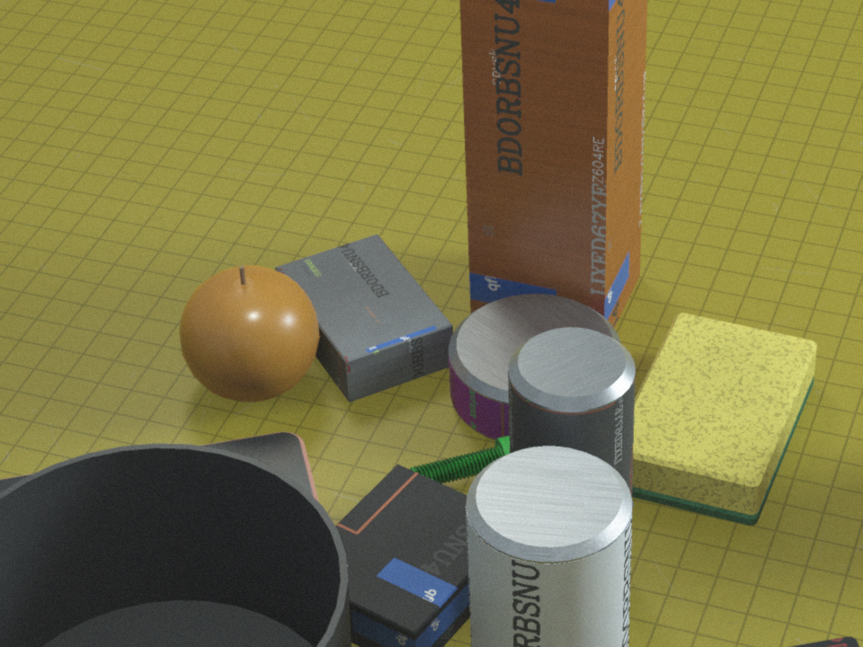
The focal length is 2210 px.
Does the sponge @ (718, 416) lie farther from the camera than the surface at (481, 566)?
yes

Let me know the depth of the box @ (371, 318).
111.7 cm

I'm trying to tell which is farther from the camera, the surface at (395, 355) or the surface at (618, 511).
the surface at (395, 355)

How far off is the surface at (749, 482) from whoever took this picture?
101.4 cm

